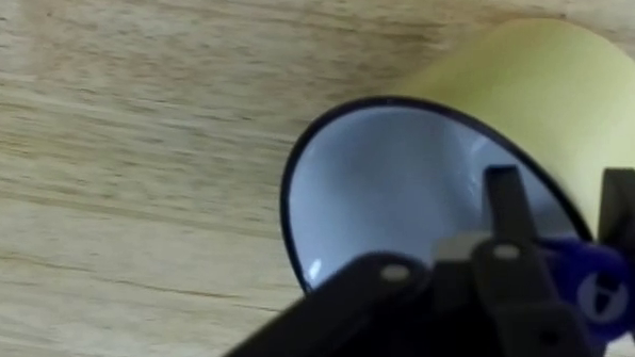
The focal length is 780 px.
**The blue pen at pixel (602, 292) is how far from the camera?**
About 0.137 meters.

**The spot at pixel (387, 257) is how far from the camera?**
About 0.124 meters.

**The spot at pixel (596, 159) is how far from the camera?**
About 0.185 meters.

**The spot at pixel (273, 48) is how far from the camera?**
About 0.276 meters.

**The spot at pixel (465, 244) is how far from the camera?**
About 0.147 meters.

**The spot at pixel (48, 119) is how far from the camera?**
About 0.312 meters.

